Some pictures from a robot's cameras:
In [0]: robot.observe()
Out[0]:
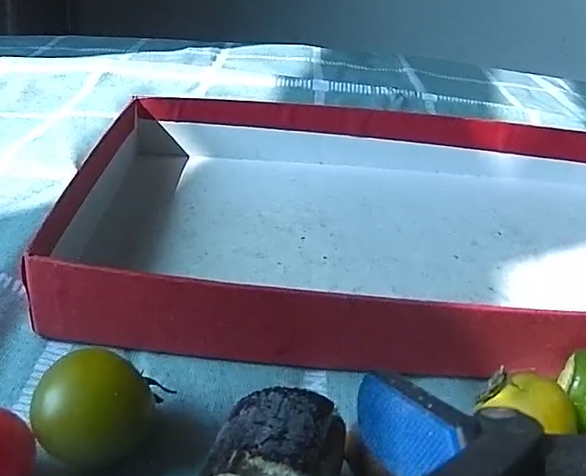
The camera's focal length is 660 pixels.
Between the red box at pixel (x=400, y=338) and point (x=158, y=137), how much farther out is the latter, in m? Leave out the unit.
0.158

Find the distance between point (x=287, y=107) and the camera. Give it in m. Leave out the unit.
0.382

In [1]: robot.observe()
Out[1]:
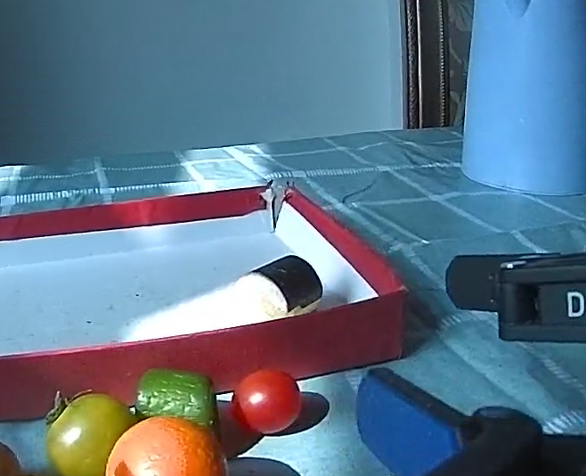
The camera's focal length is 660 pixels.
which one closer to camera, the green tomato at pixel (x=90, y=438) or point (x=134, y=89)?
green tomato at pixel (x=90, y=438)

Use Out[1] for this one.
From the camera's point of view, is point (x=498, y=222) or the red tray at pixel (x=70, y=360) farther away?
point (x=498, y=222)

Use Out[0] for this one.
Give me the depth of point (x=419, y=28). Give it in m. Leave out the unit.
1.164

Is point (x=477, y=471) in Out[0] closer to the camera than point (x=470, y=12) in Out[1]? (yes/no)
Yes

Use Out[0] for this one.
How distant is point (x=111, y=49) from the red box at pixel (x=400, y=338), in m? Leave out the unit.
0.487

